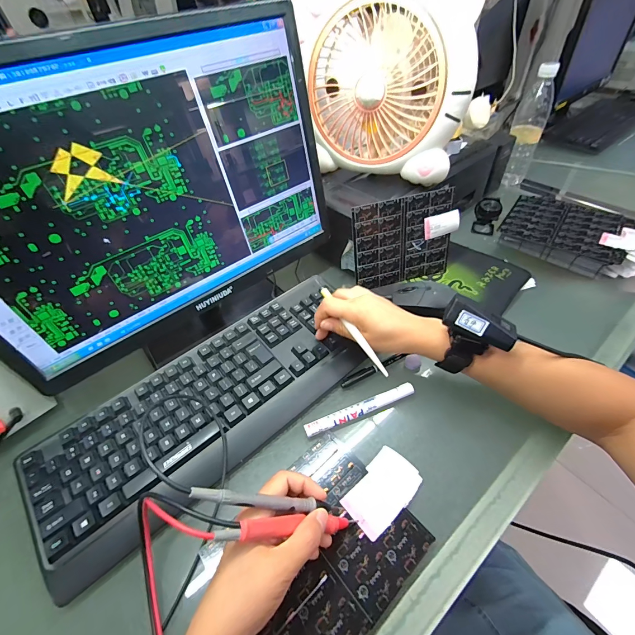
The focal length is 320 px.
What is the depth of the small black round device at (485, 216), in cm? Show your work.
Edge pixels: (490, 197), (484, 235)
Real size across the line of sight ≈ 7.8 cm
Size in the image = sqrt((490 - 484)^2 + (235 - 197)^2) = 38 px
Depth = focal length * real size / size in the image = 320 * 7.8 / 38 = 65.7 cm
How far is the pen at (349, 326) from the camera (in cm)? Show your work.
Edge pixels: (322, 287), (386, 377)
Real size across the line of sight ≈ 13.3 cm
Size in the image = sqrt((386 - 322)^2 + (377 - 287)^2) = 110 px
Depth = focal length * real size / size in the image = 320 * 13.3 / 110 = 38.7 cm
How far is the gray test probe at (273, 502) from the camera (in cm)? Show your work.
Edge pixels: (189, 494), (338, 509)
Real size across the line of sight ≈ 12.5 cm
Size in the image = sqrt((338 - 189)^2 + (509 - 494)^2) = 150 px
Depth = focal length * real size / size in the image = 320 * 12.5 / 150 = 26.7 cm
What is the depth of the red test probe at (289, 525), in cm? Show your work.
Edge pixels: (214, 535), (354, 521)
Real size across the line of sight ≈ 11.8 cm
Size in the image = sqrt((354 - 214)^2 + (535 - 521)^2) = 141 px
Depth = focal length * real size / size in the image = 320 * 11.8 / 141 = 26.8 cm
